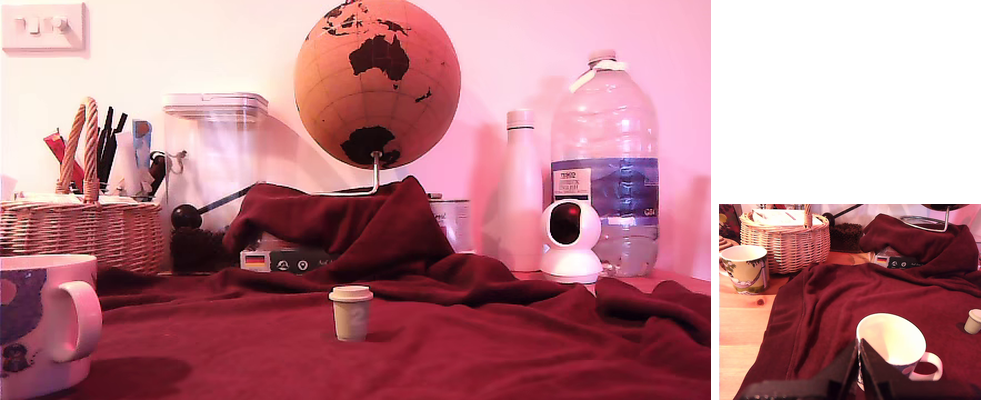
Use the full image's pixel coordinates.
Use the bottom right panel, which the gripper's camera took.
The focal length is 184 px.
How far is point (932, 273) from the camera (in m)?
0.463
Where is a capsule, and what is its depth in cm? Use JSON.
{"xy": [975, 321], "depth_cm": 29.2}
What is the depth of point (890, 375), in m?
0.079
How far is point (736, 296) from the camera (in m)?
0.369
